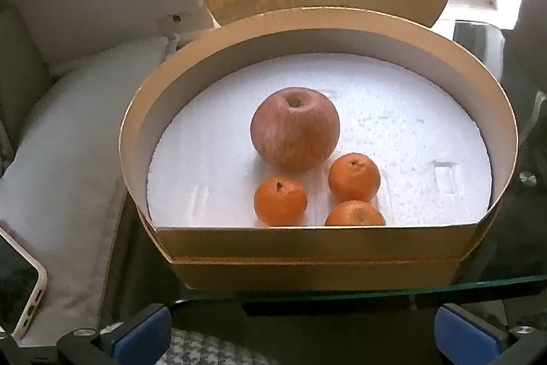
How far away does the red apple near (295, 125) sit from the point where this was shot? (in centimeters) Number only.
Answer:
34.7
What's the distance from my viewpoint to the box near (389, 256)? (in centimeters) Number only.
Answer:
29.2
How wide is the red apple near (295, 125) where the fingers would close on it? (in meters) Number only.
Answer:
0.080
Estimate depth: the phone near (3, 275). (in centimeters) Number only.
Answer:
33.6
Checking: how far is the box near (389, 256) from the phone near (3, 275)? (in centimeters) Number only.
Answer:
38.5
